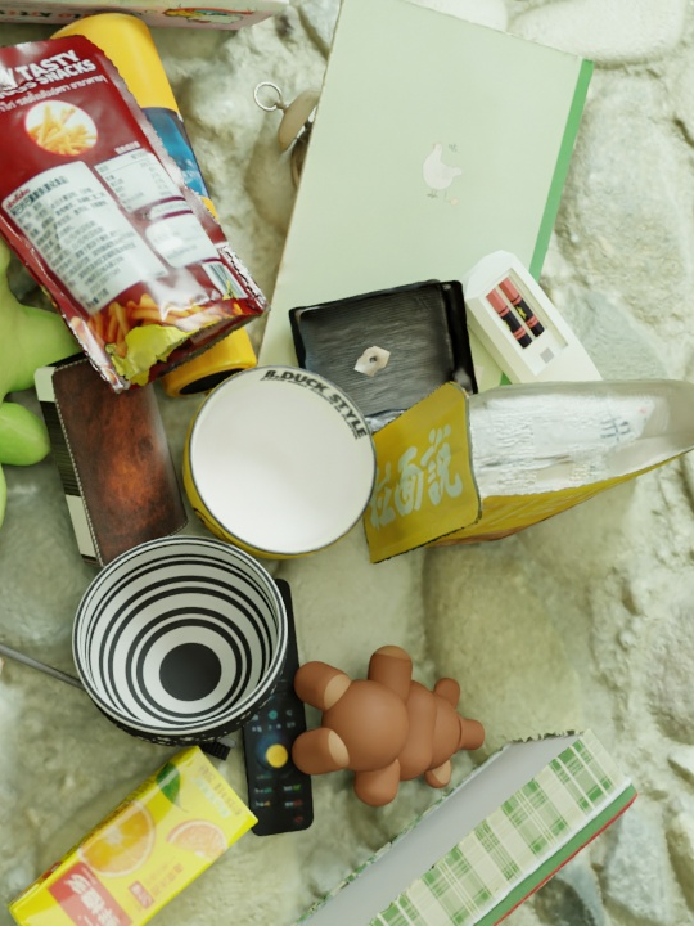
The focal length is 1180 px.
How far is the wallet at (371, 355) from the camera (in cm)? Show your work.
Edge pixels: (298, 366), (468, 330)
Actual size parallel to the image plane ≈ 11.3 cm
Size in the image = sqrt((468 - 298)^2 + (366 - 330)^2) = 174 px
Depth = focal length * actual size / size in the image = 1180 * 11.3 / 174 = 76.6 cm
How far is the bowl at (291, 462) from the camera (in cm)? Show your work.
Edge pixels: (183, 464), (376, 464)
Actual size parallel to the image plane ≈ 11.9 cm
Size in the image = 376 - 183 = 193 px
Depth = focal length * actual size / size in the image = 1180 * 11.9 / 193 = 72.8 cm
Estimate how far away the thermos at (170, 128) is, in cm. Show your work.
Edge pixels: (100, 14), (216, 385)
Actual size parallel to the image plane ≈ 24.4 cm
Size in the image = sqrt((216 - 100)^2 + (385 - 14)^2) = 389 px
Depth = focal length * actual size / size in the image = 1180 * 24.4 / 389 = 74.0 cm
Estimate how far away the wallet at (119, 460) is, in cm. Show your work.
Edge pixels: (80, 355), (135, 546)
Actual size parallel to the image plane ≈ 11.7 cm
Size in the image = sqrt((135 - 80)^2 + (546 - 355)^2) = 199 px
Depth = focal length * actual size / size in the image = 1180 * 11.7 / 199 = 69.4 cm
